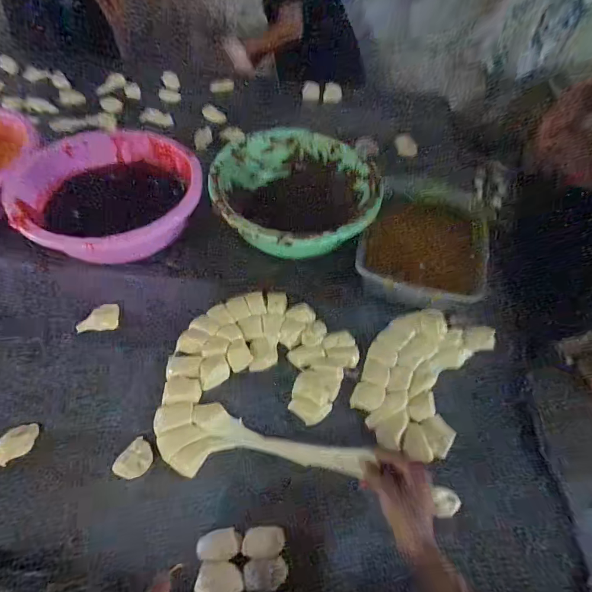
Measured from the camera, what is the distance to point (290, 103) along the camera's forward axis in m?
1.234

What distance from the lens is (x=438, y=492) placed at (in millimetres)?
540

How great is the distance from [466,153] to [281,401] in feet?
3.942

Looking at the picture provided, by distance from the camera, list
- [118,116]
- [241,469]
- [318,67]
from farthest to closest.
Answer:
[318,67] → [118,116] → [241,469]

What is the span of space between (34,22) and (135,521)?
144.5 centimetres

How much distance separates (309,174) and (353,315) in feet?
1.306

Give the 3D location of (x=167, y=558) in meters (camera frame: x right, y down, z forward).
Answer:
(-0.168, 0.345, 0.485)

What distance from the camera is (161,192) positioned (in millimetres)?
830

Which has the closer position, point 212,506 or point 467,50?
point 212,506

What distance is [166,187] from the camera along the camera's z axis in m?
0.836

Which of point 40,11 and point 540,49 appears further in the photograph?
point 540,49

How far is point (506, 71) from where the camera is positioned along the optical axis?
1880 mm

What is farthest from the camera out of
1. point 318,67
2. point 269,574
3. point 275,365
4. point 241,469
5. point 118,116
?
point 318,67

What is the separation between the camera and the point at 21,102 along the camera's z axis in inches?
41.57

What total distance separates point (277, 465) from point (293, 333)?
227mm

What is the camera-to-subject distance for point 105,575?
479 millimetres

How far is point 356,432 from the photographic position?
1.938ft

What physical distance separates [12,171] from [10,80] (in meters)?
0.612

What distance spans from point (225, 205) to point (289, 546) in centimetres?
56.6

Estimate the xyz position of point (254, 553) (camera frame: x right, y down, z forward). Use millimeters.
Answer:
(-54, 340, 488)

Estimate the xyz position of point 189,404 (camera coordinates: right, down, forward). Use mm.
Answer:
(-173, 176, 599)

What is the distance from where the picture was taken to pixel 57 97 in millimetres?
1090

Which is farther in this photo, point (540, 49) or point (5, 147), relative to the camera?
point (540, 49)
